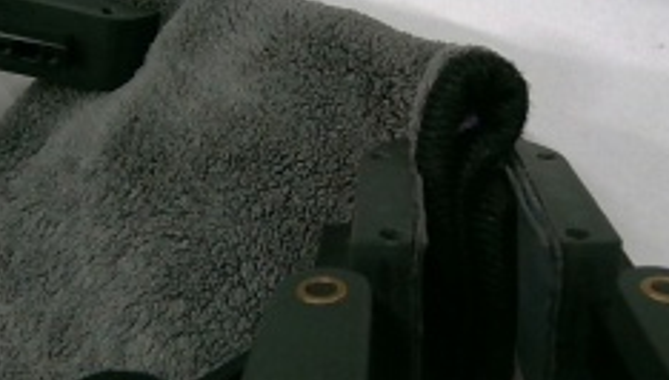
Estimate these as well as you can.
### Give me the range from the camera to the towel at [155, 195]. (Unit: centimeters) Round it. Tell me briefly.
Depth: 13cm.

### Give me the range from the camera to the spot at [484, 75]. (Unit: centimeters) Round it. Tell me briefly.
Depth: 9cm.

### Give me the range from the camera to the spot at [441, 115]. (Unit: centimeters) Round it. Tell me briefly.
Depth: 9cm.

### Give me the range from the camera to the spot at [27, 292]. (Unit: centimeters) Round it. Tell me briefly.
Depth: 13cm.

